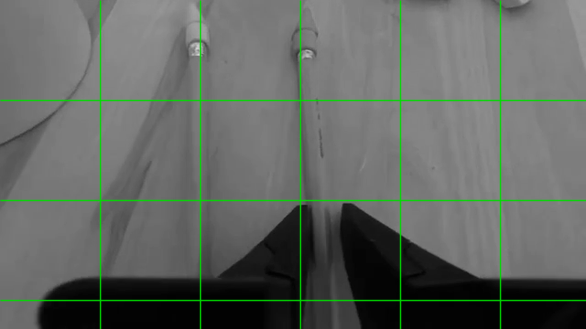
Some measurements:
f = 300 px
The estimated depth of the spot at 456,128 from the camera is 3.4 in.
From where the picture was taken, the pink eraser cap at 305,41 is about 3.4 in away.
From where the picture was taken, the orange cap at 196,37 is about 3.5 in away.
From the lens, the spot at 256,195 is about 3.0 in away.
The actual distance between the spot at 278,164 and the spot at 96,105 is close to 2.2 in.
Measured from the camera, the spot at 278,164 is 3.1 in away.
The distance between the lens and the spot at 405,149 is 3.2 in.
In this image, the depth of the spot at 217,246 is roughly 2.9 in.
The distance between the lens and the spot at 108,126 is 3.3 in.
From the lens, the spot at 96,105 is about 3.3 in away.
